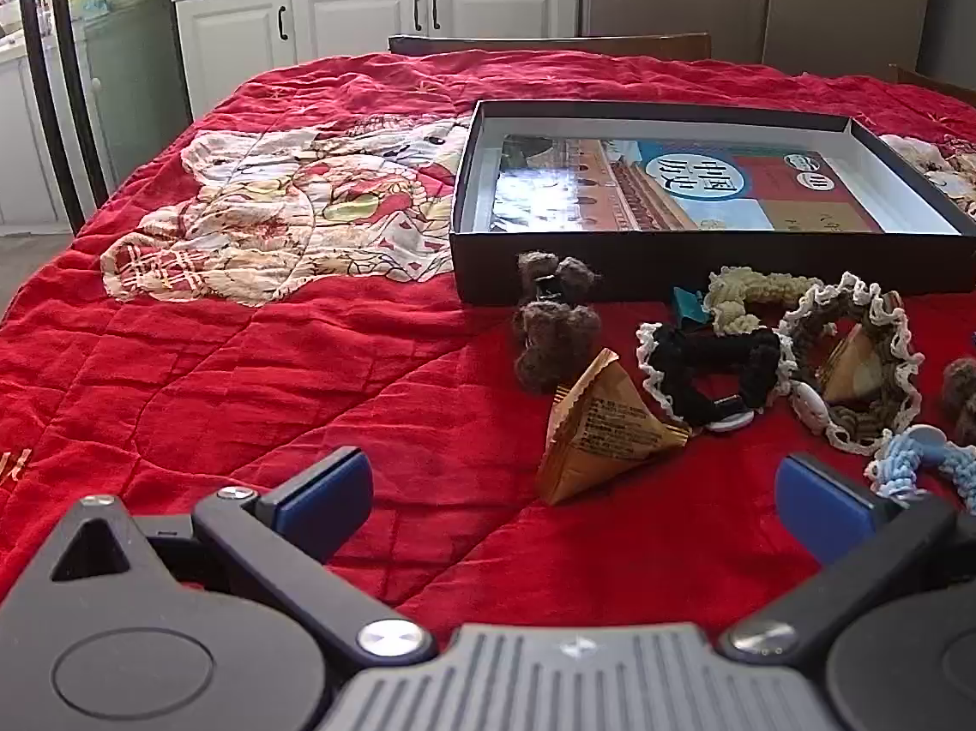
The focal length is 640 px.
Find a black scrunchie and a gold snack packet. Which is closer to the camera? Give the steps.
Black scrunchie: pixel (680, 353), depth ≈ 26.0 cm
Gold snack packet: pixel (604, 430), depth ≈ 22.4 cm
Comparison: 22.4 < 26.0
Answer: gold snack packet
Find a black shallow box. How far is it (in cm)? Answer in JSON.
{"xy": [937, 260], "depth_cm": 33.7}
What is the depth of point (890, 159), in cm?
44.9
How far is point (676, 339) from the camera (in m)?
0.268
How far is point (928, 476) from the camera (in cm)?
23.0
